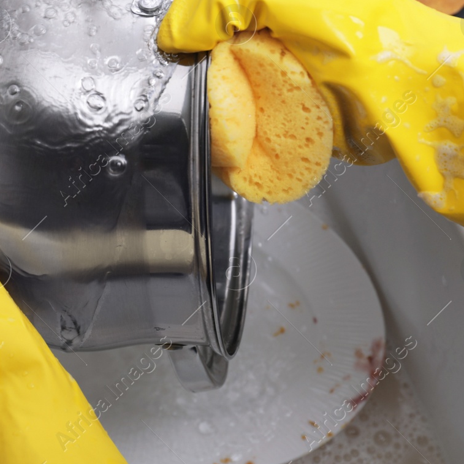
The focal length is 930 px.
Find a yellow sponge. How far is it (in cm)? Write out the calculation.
Pixel: (275, 122)
Opposite edges: (262, 32), (281, 201)
Size in the image = sqrt((281 - 262)**2 + (201 - 32)**2) = 170 px
Physical size ~ 7.4 cm
Depth = focal length * physical size / size in the image = 930 * 7.4 / 170 = 40.5 cm
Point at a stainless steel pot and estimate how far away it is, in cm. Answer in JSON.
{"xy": [98, 141], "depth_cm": 38.9}
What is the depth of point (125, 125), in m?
0.388
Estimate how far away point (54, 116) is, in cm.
39.2
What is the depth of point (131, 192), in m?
0.394
